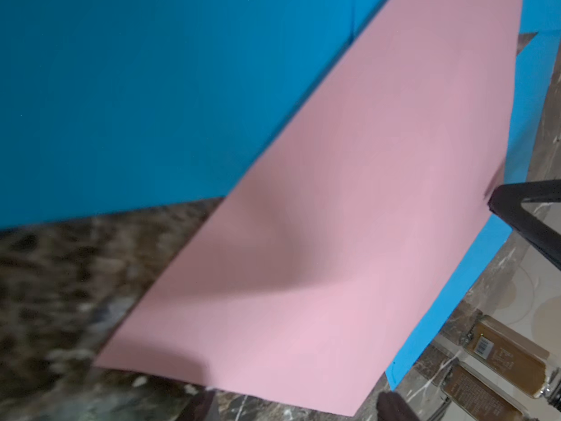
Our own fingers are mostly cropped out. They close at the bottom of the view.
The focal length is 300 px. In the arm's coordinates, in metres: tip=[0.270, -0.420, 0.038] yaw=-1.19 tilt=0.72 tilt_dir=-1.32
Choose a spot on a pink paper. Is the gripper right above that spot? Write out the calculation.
Pink paper: pixel (283, 310)
Where the gripper would land: (255, 358)
Gap right in the picture: about 0.012 m
Gap up in the picture: about 0.014 m
Picture right, in the arm's axes = (cos(yaw), sin(yaw)) = (cos(-1.19), sin(-1.19)) = (0.372, -0.928)
Picture up, in the arm's axes = (-sin(yaw), cos(yaw)) = (0.928, 0.372)
Move = gap right * picture right + gap up * picture up = 0.012 * (0.372, -0.928) + 0.014 * (0.928, 0.372) = (0.017, -0.006) m
New position = tip + move = (0.270, -0.420) + (0.017, -0.006) = (0.287, -0.426) m
Distance to move = sqrt(0.017^2 + (-0.006)^2) = 0.018 m
Lined up (within 0.02 m)? 0.018 < 0.02, so yes
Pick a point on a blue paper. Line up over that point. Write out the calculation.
Blue paper: pixel (535, 60)
Where the gripper would land: (255, 358)
Gap right in the picture: about 0.183 m
Gap up in the picture: about 0.082 m
Picture right, in the arm's axes = (cos(yaw), sin(yaw)) = (cos(-1.19), sin(-1.19)) = (0.372, -0.928)
Picture up, in the arm's axes = (-sin(yaw), cos(yaw)) = (0.928, 0.372)
Move = gap right * picture right + gap up * picture up = 0.183 * (0.372, -0.928) + 0.082 * (0.928, 0.372) = (0.144, -0.139) m
New position = tip + move = (0.270, -0.420) + (0.144, -0.139) = (0.414, -0.559) m
Distance to move = sqrt(0.144^2 + (-0.139)^2) = 0.200 m
Lined up already (within 0.02 m)? 0.200 >= 0.02, so no
